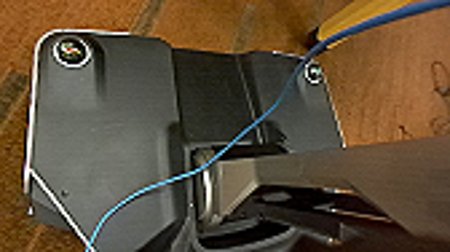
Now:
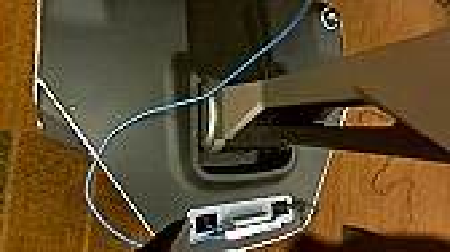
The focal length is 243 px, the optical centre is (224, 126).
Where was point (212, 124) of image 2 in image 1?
[209, 197]
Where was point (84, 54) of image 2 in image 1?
[76, 138]
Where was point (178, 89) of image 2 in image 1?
[172, 162]
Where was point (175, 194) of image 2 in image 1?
out of view
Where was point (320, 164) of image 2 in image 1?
hidden
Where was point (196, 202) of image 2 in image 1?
out of view
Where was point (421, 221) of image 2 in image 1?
out of view
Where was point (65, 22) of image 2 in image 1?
[58, 109]
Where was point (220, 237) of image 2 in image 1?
out of view
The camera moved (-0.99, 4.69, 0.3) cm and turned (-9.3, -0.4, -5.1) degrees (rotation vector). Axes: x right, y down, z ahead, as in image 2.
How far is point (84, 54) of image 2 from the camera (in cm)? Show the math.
Match in image 1: (76, 138)
Lens distortion: small
Without the rotation = (76, 138) rotated by (9.3, 0.4, 5.1) degrees = (78, 85)
Shift in y = 85 - 54 = 31 px
Pixels from centre = 85 - 126 = -41 px
Depth = (focal length * move down - pixels from centre * move ahead) / shift = (243 * 4.69 - (-41) * 0.3) / 31 = (1139.67 - (-12.3)) / 31 = 1151.97 / 31 = 37.2 cm
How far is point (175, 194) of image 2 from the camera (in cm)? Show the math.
Match in image 1: out of view, so can't triangulate
Depth: about 41.0 cm
